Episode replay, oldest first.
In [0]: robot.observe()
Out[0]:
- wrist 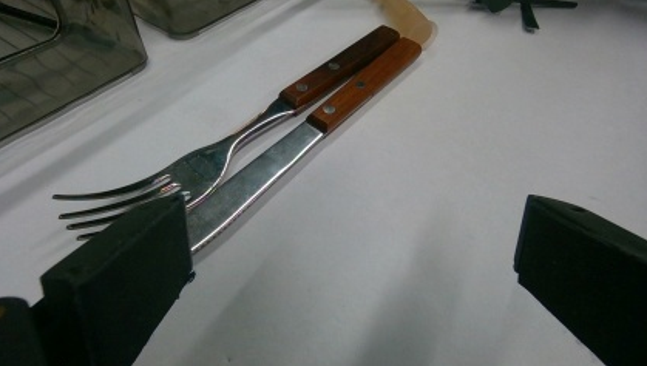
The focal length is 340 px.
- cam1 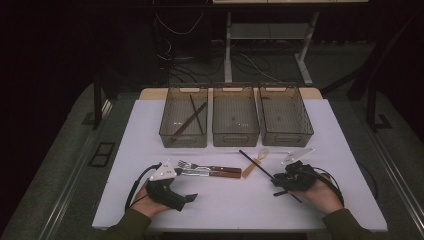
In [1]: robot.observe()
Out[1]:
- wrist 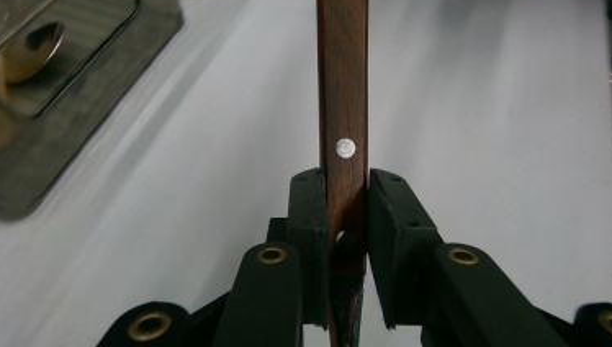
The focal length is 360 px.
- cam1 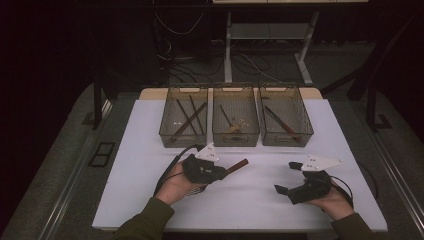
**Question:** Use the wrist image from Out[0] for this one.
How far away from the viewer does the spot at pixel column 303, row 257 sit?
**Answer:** approximately 0.126 m

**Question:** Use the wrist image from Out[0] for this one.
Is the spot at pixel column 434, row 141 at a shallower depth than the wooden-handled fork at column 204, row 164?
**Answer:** no

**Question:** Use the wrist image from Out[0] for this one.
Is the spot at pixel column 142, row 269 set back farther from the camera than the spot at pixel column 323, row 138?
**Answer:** no

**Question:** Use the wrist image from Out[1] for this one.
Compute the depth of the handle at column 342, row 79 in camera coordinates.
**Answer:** approximately 0.090 m

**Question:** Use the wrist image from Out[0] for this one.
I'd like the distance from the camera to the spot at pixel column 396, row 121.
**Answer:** approximately 0.176 m

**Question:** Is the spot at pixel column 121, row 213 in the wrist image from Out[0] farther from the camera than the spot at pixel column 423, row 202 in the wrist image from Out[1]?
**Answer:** no

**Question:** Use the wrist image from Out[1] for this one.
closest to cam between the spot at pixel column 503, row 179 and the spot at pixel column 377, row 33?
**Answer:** the spot at pixel column 503, row 179

